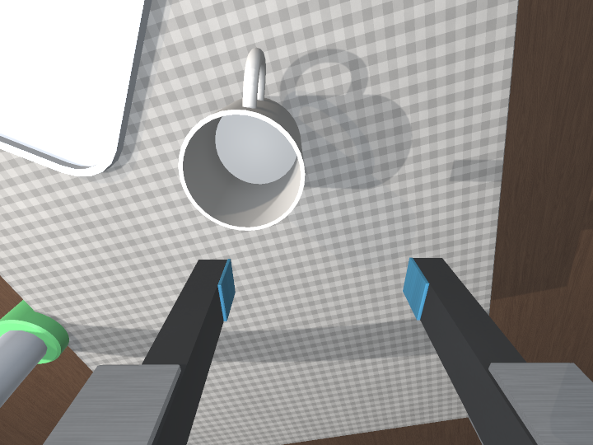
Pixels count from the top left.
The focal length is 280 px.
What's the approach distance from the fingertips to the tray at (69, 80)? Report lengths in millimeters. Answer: 174 millimeters
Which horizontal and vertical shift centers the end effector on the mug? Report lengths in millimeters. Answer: left by 64 millimeters, then up by 12 millimeters
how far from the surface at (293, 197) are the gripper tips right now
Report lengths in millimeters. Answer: 93 millimeters
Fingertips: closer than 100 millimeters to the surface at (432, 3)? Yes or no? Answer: no
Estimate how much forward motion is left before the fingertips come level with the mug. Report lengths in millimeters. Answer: 177 millimeters
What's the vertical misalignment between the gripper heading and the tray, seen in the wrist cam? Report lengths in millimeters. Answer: up by 84 millimeters
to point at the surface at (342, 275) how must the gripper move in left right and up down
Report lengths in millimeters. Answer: right by 48 millimeters, then down by 144 millimeters
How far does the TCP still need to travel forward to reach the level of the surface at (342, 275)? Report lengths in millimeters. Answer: 187 millimeters
